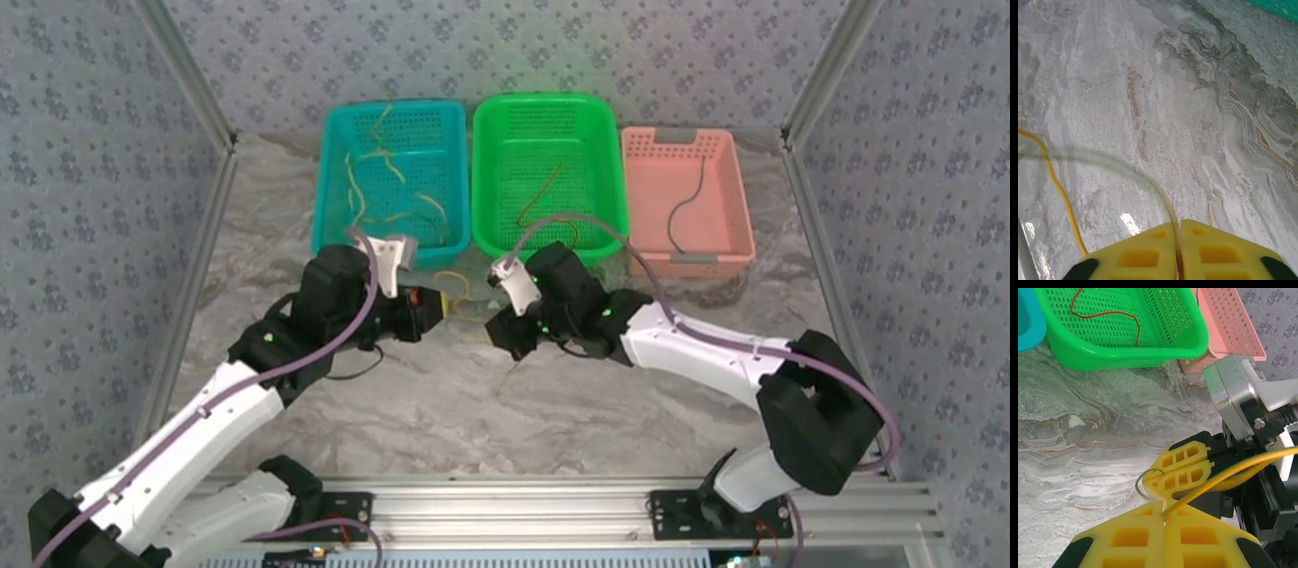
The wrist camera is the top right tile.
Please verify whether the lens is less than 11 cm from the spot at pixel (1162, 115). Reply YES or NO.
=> NO
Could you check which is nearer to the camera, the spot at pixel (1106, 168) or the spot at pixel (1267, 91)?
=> the spot at pixel (1267, 91)
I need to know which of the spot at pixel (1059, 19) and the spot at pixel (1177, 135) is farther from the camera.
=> the spot at pixel (1059, 19)
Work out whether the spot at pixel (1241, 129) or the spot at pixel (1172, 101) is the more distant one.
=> the spot at pixel (1172, 101)
